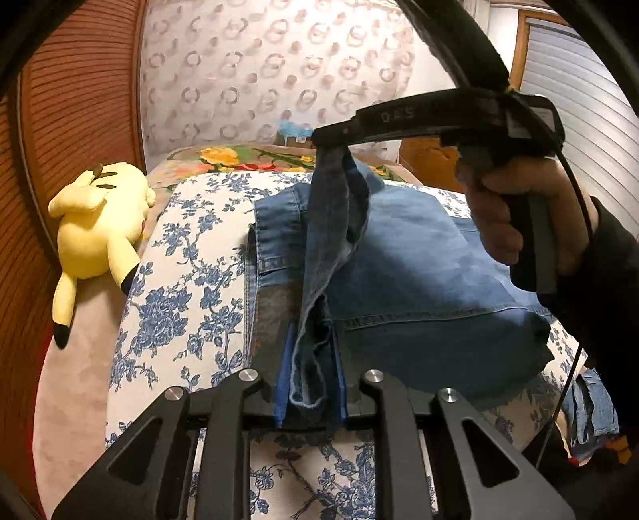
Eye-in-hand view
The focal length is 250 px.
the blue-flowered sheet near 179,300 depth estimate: 184 mm.
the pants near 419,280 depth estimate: 193 mm.
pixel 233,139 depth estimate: 1708 mm.
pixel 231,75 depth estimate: 1349 mm.
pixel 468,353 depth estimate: 149 mm.
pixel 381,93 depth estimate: 1644 mm.
